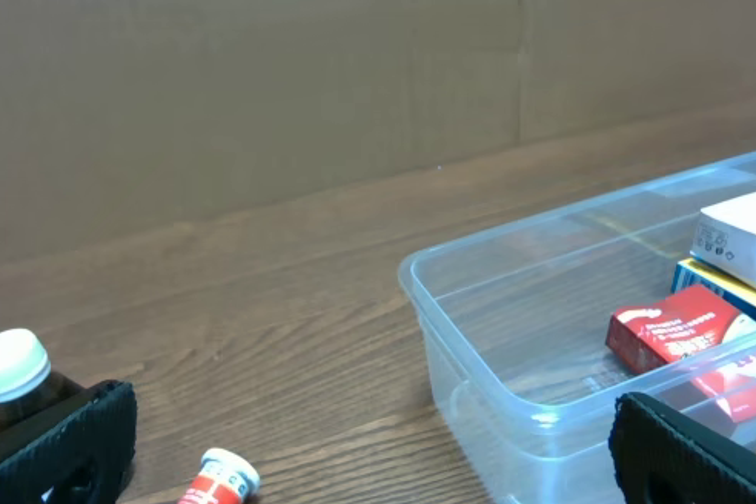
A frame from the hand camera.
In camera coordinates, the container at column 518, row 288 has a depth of 32 cm.
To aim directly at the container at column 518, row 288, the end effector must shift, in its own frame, down.
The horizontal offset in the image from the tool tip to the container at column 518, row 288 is 9 cm right.
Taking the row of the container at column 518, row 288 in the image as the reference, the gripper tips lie below it.
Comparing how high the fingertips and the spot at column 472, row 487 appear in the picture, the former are higher.
